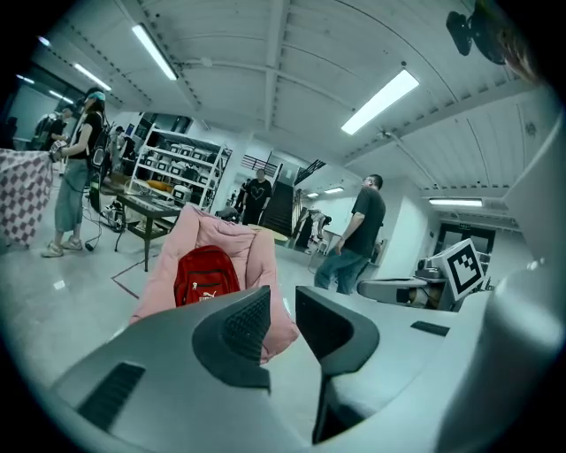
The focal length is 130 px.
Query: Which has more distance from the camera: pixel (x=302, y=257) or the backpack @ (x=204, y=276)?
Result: pixel (x=302, y=257)
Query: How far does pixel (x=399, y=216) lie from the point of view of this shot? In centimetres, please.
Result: ~245.4cm
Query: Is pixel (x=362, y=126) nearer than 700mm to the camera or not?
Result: no
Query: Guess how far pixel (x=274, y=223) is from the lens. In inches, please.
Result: ~211.0in
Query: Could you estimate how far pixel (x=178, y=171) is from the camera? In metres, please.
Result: ~2.257m
